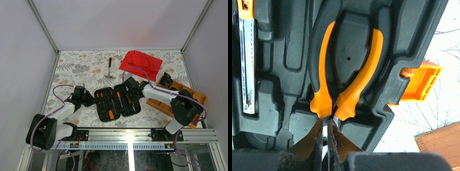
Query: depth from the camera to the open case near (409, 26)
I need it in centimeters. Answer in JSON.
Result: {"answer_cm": 10.8}
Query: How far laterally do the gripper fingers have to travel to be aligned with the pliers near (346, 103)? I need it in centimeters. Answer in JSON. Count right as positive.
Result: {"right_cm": 1.9}
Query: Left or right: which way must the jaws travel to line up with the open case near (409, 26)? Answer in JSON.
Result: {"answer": "right"}
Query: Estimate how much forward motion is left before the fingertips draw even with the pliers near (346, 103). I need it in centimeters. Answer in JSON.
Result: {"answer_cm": 1.0}
